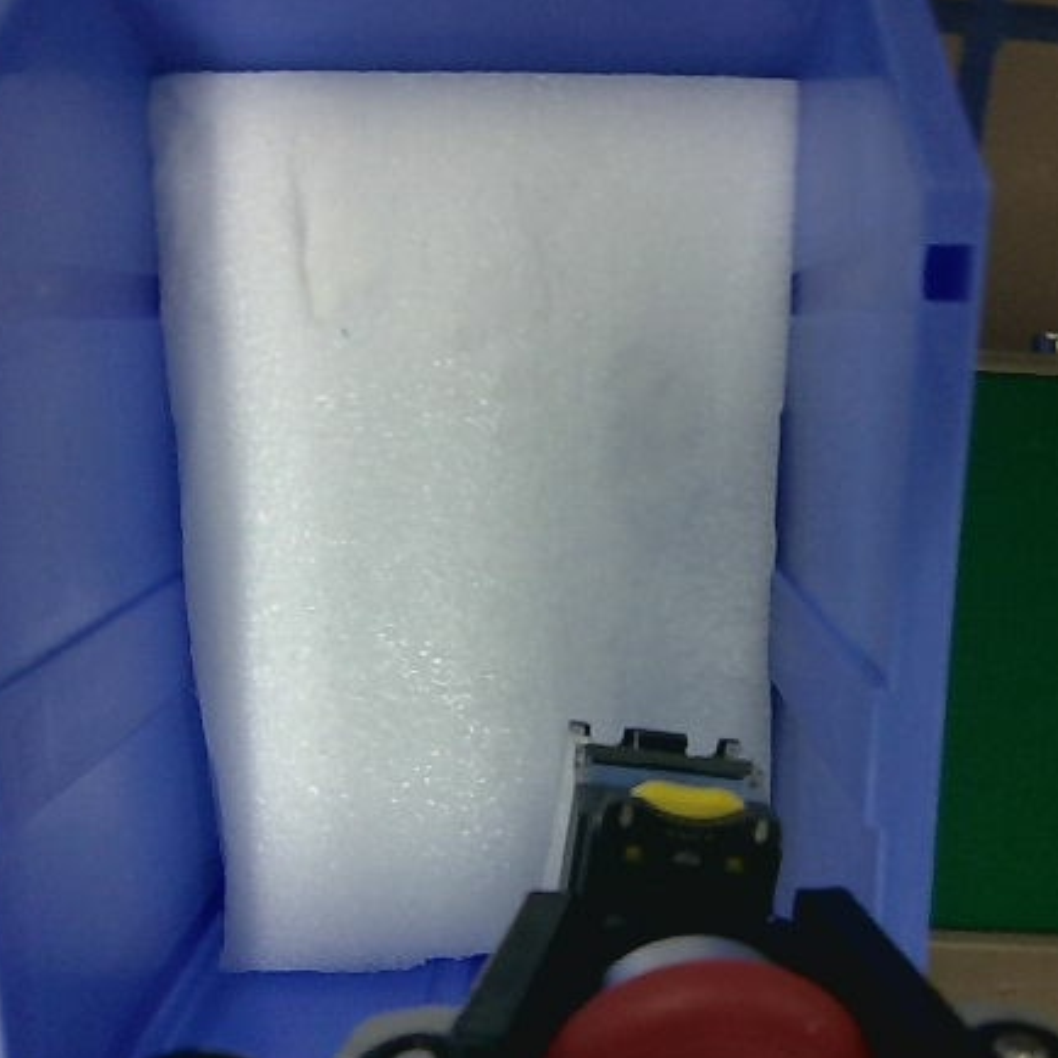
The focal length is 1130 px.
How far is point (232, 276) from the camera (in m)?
0.302
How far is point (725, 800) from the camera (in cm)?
16.0
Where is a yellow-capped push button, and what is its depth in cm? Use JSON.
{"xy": [681, 800], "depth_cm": 15.8}
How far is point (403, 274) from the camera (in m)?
0.302
